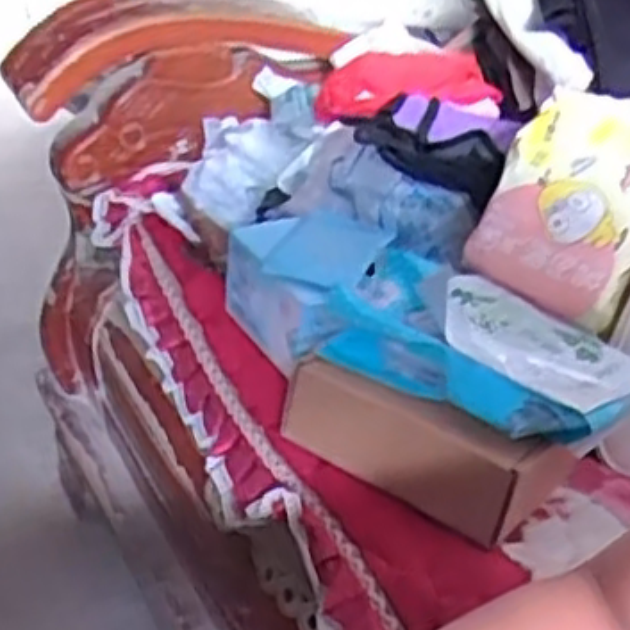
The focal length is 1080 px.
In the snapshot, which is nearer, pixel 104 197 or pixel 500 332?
pixel 500 332

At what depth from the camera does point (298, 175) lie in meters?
1.04

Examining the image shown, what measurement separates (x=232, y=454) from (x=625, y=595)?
0.49m

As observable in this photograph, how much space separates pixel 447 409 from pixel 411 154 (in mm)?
281

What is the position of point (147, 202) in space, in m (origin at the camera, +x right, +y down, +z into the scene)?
(-0.166, -0.111, 1.102)

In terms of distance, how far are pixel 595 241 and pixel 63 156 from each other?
553mm

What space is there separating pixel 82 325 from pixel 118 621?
0.32 meters

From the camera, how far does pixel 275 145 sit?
3.586ft

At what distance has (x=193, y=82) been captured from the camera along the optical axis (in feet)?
3.73

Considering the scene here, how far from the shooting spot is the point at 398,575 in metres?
0.68

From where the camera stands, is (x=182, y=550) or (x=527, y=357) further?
(x=182, y=550)

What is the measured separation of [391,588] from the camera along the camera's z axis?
67.4 centimetres

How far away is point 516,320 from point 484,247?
7.9 cm

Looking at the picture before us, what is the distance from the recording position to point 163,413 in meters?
0.95

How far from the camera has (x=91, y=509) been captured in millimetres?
1279

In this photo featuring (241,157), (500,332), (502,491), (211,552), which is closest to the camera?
(502,491)

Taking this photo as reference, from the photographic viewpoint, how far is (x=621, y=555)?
1.231 feet

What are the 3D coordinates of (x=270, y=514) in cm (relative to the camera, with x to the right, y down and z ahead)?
(-3.0, 13.6, 72.8)

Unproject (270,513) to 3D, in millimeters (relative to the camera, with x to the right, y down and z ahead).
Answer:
(-30, 134, 728)

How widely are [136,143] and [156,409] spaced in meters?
0.30

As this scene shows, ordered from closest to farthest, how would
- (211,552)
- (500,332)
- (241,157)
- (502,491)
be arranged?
1. (502,491)
2. (500,332)
3. (211,552)
4. (241,157)

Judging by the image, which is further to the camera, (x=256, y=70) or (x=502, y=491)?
(x=256, y=70)

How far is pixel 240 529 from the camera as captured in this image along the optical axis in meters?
0.80
